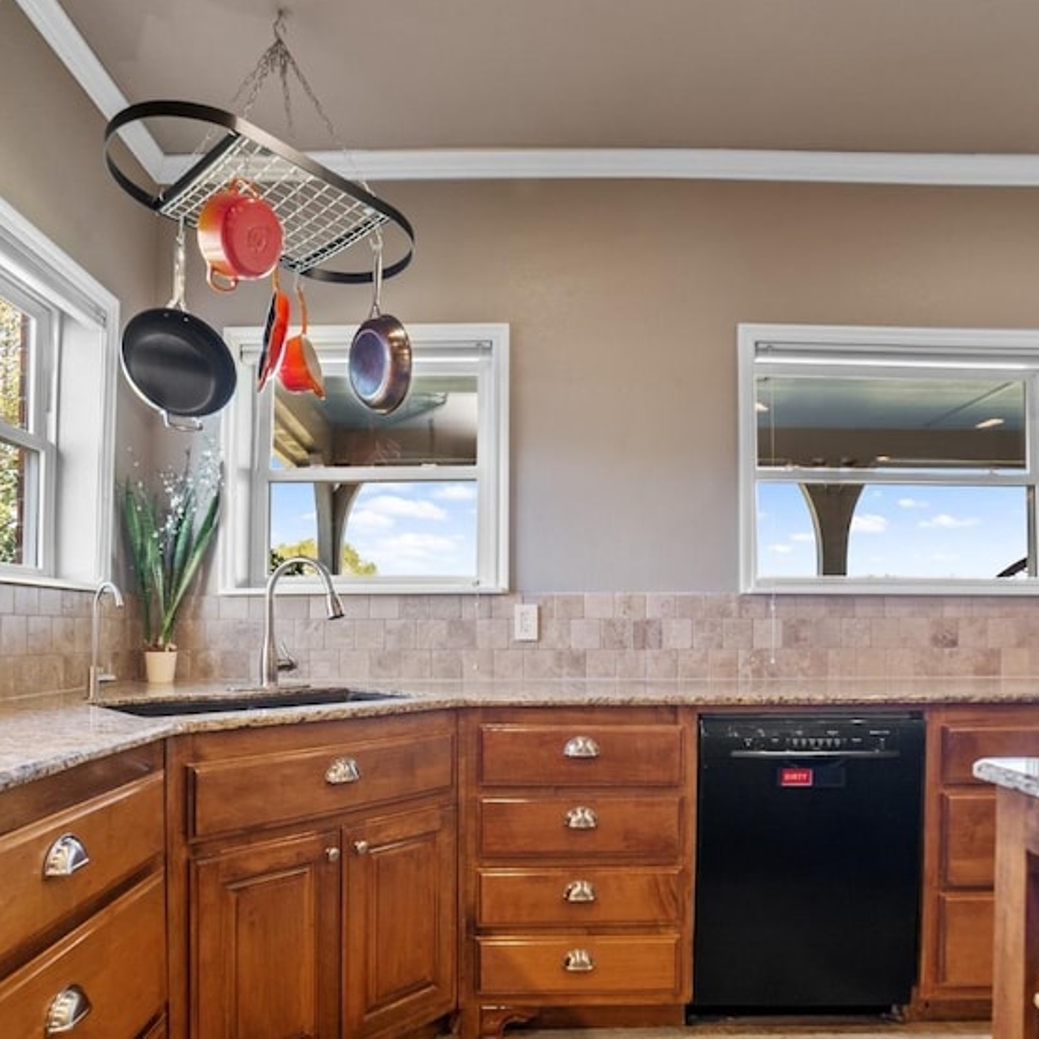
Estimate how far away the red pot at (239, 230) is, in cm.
164.5
